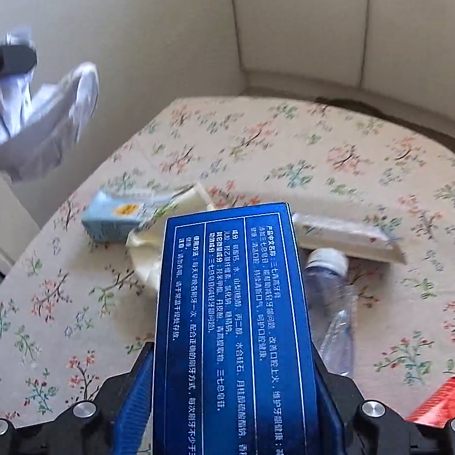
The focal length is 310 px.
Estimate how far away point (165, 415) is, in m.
0.091
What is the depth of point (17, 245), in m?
0.330
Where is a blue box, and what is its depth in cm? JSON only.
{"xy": [234, 362], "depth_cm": 9.6}
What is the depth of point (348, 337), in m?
0.189
